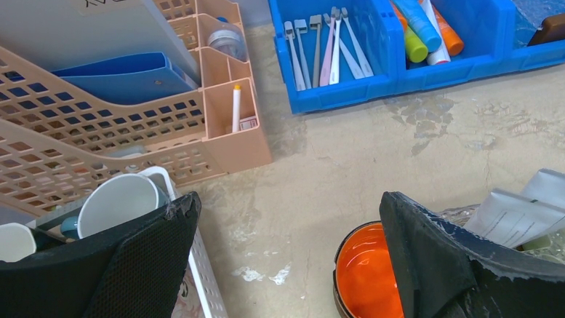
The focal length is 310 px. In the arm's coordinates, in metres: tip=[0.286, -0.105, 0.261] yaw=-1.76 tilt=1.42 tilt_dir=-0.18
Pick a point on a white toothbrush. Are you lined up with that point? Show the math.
White toothbrush: at (365, 65)
Spot straight below the gripper: (324, 288)
Offset right in the image ≈ 0.076 m
Offset up in the image ≈ 0.327 m
Image right, in the arm's axes = (cos(yaw), sin(yaw)) = (cos(-1.76), sin(-1.76)) = (-0.188, -0.982)
Image up, in the arm's axes = (-sin(yaw), cos(yaw)) = (0.982, -0.188)
Move = offset right × image right + offset up × image up = 0.076 × (-0.188, -0.982) + 0.327 × (0.982, -0.188) = (0.307, -0.136) m
Target = tip + move = (0.286, -0.105) + (0.307, -0.136) = (0.593, -0.241) m
Length of the move = √(0.307² + (-0.136)²) = 0.336 m
Lined up (within 0.02 m)? 0.336 ≥ 0.02, so no
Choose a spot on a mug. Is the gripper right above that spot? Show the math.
Mug: at (127, 197)
Spot straight below the gripper: (324, 288)
Offset right in the image ≈ -0.205 m
Offset up in the image ≈ 0.079 m
Image right, in the arm's axes = (cos(yaw), sin(yaw)) = (cos(-1.76), sin(-1.76)) = (-0.188, -0.982)
Image up, in the arm's axes = (-sin(yaw), cos(yaw)) = (0.982, -0.188)
Move = offset right × image right + offset up × image up = -0.205 × (-0.188, -0.982) + 0.079 × (0.982, -0.188) = (0.116, 0.186) m
Target = tip + move = (0.286, -0.105) + (0.116, 0.186) = (0.402, 0.081) m
Length of the move = √(0.116² + 0.186²) = 0.219 m
Lined up (within 0.02 m)? 0.219 ≥ 0.02, so no
